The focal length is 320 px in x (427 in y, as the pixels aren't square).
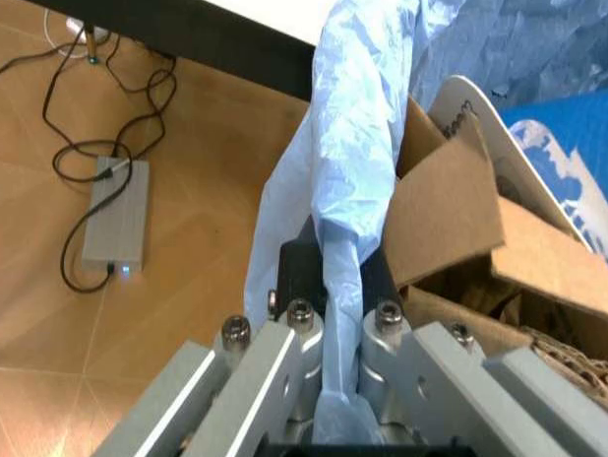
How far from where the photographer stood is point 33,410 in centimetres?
65.8

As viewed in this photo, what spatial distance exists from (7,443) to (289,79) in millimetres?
820

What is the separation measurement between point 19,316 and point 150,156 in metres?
0.458

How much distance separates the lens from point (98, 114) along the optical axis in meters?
0.984

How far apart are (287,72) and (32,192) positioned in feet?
3.063

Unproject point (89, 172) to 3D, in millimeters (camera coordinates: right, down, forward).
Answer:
(-617, -119, 899)

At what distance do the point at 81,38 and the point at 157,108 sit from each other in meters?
0.316

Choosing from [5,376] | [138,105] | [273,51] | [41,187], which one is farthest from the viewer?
[138,105]

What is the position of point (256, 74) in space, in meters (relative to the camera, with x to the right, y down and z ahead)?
(-0.033, -0.078, 0.217)

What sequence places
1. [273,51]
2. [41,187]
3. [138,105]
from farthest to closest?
[138,105] > [41,187] > [273,51]

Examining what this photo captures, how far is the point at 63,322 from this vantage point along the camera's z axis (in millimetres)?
738

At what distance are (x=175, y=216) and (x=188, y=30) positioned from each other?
0.811m

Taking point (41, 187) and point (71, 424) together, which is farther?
point (41, 187)

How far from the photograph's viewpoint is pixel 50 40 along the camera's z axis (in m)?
1.023

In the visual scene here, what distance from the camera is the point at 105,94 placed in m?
1.021

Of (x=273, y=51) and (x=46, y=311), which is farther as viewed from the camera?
(x=46, y=311)

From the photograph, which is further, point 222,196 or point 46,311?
point 222,196

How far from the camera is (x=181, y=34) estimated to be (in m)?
0.200

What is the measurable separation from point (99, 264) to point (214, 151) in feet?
1.469

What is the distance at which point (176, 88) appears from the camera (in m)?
1.136

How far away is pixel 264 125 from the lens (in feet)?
3.978

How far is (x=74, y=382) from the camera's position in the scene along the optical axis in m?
0.701

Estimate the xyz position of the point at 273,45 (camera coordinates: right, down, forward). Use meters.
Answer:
(-0.020, -0.087, 0.204)
